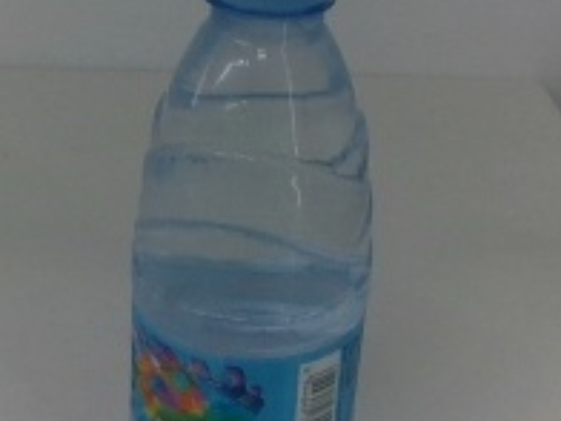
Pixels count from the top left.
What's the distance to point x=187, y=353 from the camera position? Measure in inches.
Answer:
Roughly 13.2 inches.
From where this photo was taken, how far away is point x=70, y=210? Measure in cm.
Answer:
52.2 centimeters from the camera.
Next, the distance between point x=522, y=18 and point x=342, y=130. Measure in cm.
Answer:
Looks like 33.4 centimeters.
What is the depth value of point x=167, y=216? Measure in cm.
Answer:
That's 33.4 centimeters.
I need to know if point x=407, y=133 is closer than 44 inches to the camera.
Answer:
yes
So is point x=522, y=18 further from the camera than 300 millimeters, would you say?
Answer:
yes
